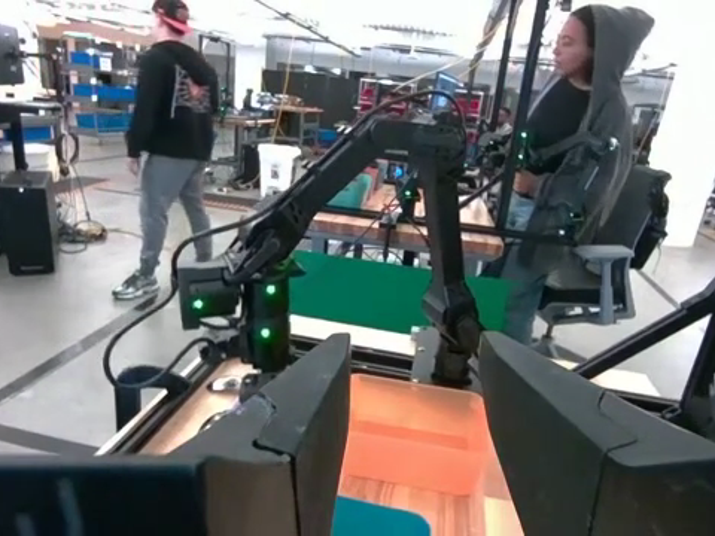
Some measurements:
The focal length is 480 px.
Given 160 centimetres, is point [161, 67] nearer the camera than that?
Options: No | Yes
No
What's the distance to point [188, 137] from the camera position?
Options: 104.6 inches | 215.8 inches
104.6 inches
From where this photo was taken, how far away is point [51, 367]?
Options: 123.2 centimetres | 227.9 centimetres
227.9 centimetres
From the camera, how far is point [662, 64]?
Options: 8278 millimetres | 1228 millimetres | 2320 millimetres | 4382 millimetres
4382 millimetres
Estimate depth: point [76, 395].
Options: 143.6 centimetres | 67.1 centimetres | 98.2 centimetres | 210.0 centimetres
210.0 centimetres
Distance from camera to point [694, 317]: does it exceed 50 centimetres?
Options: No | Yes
Yes
